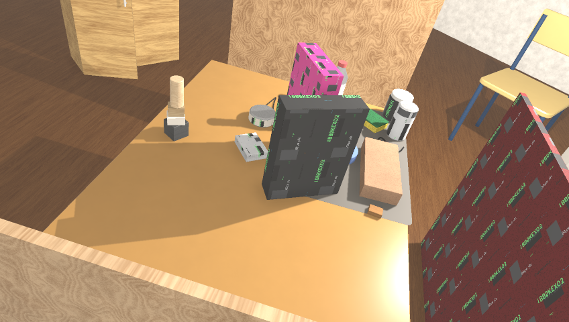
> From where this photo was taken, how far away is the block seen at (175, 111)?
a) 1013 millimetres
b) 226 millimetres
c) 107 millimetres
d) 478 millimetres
a
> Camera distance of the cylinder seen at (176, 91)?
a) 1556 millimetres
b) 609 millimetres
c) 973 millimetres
c
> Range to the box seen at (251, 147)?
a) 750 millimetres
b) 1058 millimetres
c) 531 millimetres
b
